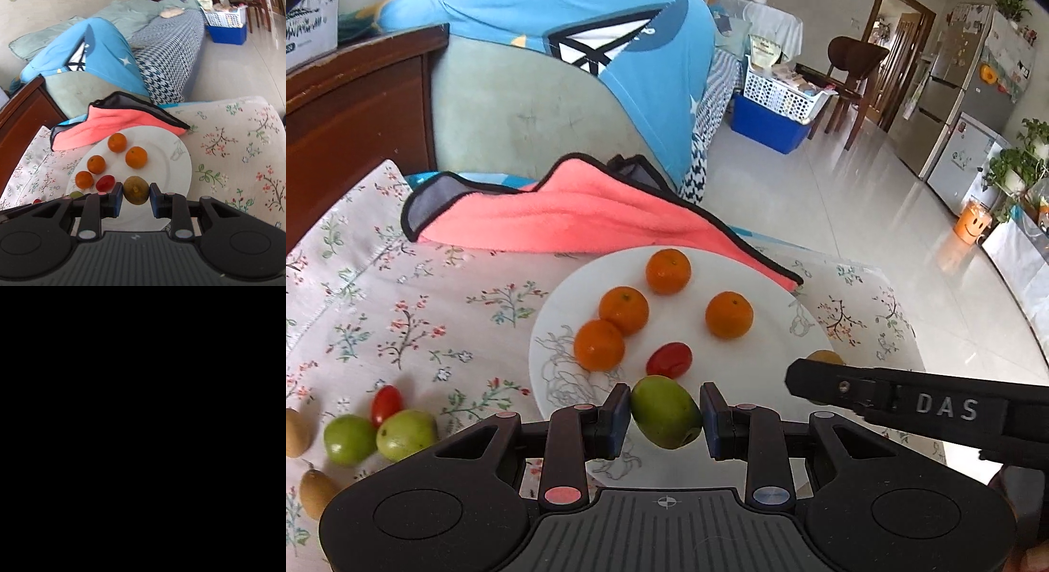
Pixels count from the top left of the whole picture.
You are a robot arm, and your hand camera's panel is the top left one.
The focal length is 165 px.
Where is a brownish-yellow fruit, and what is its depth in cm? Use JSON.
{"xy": [136, 193], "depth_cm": 12.9}
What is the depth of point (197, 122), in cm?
26.5
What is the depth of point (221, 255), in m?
0.041
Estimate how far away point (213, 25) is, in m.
1.095
